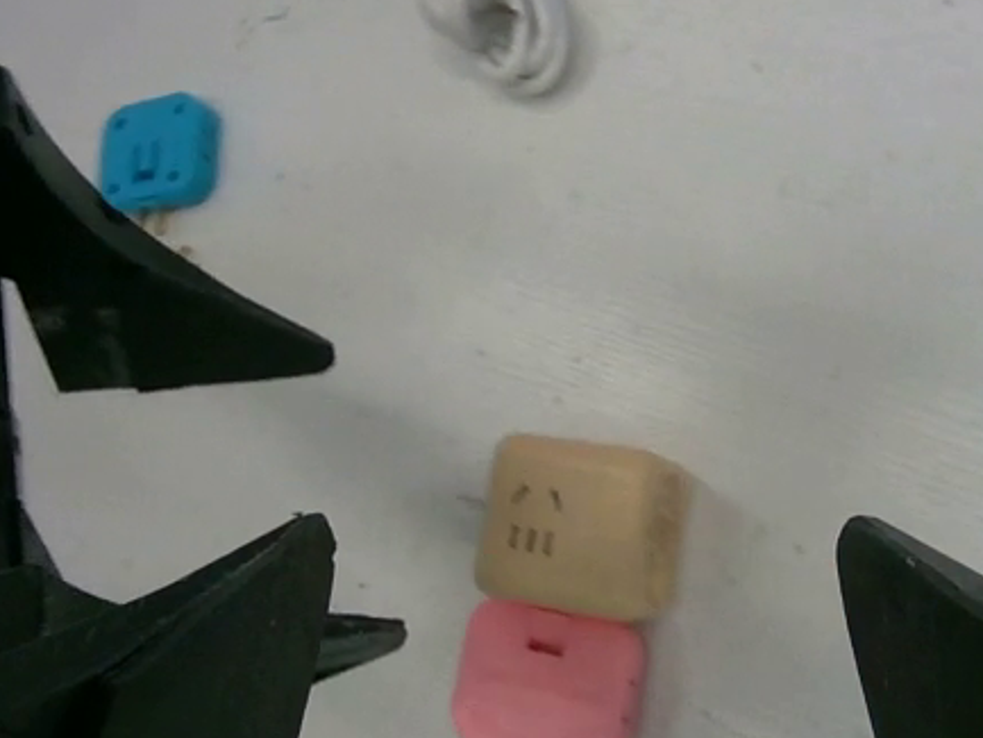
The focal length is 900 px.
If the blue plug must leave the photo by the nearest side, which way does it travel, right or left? left
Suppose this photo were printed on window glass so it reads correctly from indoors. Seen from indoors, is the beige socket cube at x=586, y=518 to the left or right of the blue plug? right
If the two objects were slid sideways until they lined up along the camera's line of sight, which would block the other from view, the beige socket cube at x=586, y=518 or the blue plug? the beige socket cube
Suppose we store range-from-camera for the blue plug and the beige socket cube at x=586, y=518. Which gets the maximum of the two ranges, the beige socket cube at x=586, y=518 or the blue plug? the blue plug
